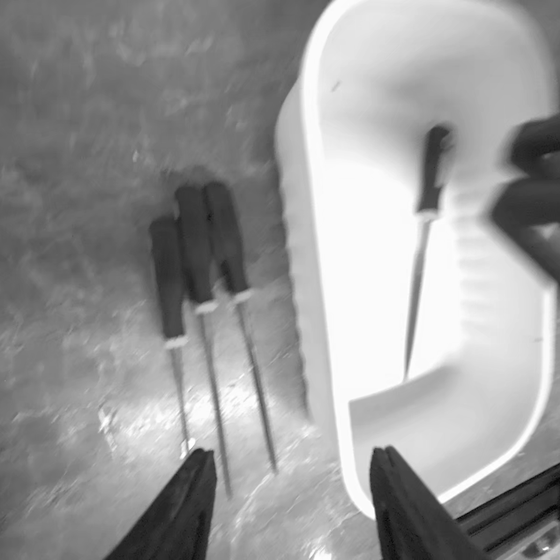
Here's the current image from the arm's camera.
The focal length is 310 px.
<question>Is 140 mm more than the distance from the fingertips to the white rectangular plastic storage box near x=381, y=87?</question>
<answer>no</answer>
